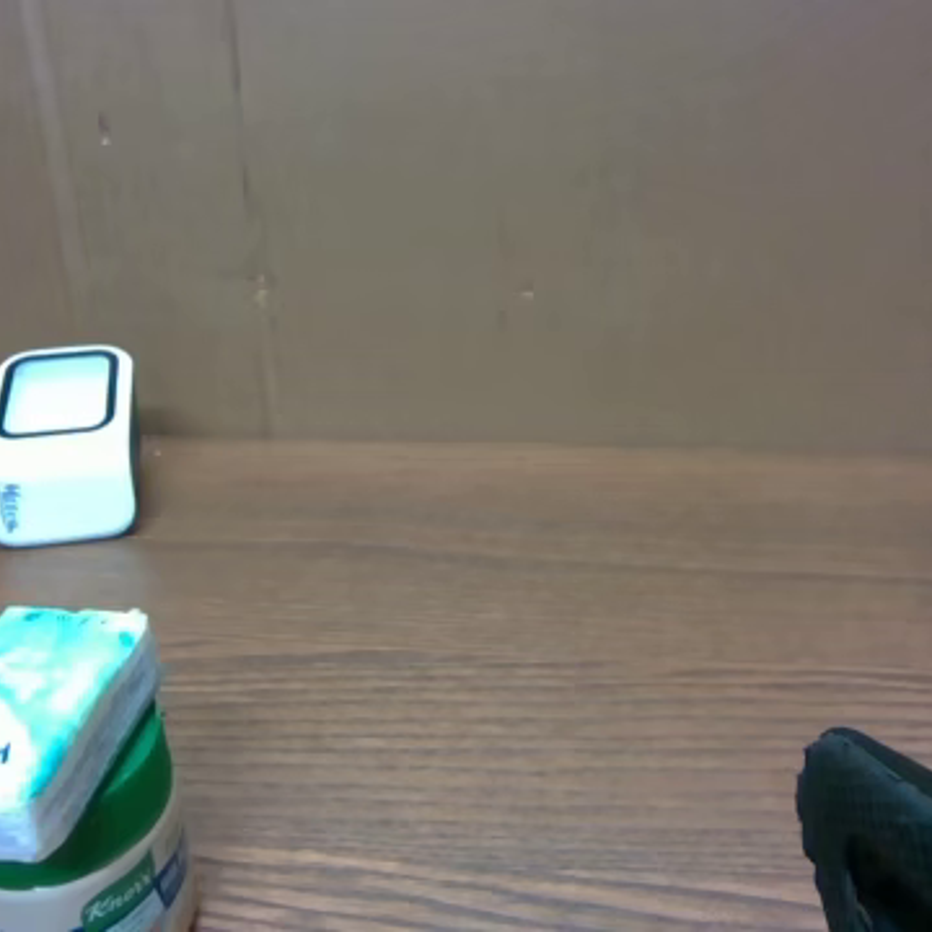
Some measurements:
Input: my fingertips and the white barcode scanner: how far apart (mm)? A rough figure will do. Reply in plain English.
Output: It's 447 mm.
